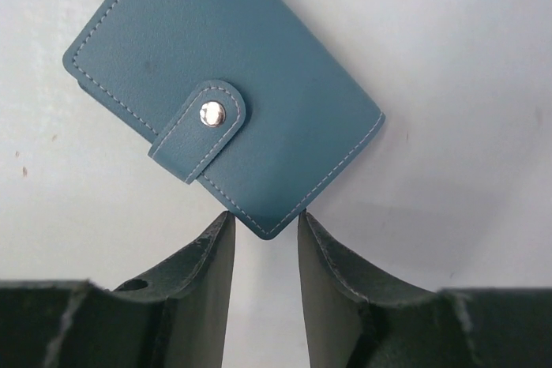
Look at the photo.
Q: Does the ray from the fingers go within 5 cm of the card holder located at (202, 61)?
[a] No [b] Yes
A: a
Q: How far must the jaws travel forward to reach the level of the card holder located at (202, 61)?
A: 2.5 cm
